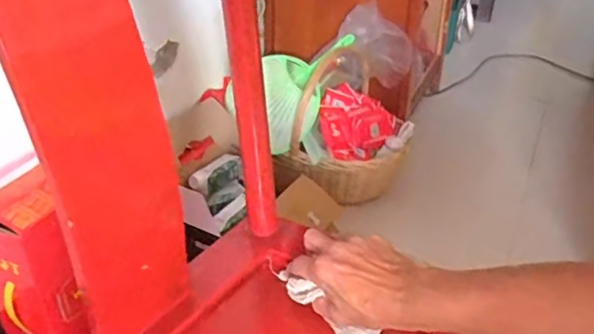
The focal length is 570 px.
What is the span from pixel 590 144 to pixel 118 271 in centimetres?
169.4

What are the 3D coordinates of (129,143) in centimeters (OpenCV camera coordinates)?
(-13.8, -2.0, 46.2)

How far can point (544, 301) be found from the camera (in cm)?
39.0

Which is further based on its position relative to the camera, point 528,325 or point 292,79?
point 292,79

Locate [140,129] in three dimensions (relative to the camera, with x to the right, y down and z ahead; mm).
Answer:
(-130, -31, 466)

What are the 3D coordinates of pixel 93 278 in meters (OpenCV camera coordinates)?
(-0.168, 0.092, 0.466)

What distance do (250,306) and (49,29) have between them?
15.00 inches

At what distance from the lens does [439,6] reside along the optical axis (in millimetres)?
1858

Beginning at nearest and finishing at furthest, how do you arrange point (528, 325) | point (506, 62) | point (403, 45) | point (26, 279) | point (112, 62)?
point (528, 325) → point (112, 62) → point (26, 279) → point (403, 45) → point (506, 62)

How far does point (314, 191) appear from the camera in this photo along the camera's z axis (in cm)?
125.5

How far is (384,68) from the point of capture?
1.410 m

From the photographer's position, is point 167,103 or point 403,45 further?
point 403,45

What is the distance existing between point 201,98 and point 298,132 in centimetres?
24.2

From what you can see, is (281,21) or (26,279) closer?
(26,279)

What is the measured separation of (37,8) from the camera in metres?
0.397

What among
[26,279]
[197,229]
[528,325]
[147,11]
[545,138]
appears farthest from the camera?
[545,138]

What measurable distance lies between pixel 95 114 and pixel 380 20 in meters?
1.057

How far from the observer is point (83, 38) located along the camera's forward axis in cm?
42.0

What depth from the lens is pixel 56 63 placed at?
0.410 metres

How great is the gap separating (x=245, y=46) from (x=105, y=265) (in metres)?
0.238

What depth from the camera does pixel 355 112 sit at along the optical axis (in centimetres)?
137.2

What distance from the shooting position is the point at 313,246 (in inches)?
21.82

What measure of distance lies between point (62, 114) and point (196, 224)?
668mm
